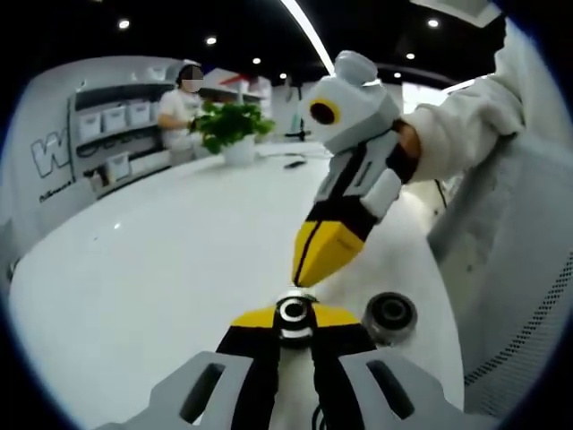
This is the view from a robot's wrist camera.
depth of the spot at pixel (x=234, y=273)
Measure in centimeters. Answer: 18.7 centimeters
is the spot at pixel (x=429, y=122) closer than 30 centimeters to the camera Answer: yes
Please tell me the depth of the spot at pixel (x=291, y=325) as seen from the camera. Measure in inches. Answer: 4.3 inches
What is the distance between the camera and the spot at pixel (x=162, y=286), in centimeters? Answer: 16.2 centimeters
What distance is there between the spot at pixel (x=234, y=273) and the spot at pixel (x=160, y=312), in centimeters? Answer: 8.9 centimeters
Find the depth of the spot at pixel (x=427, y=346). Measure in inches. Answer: 3.6 inches
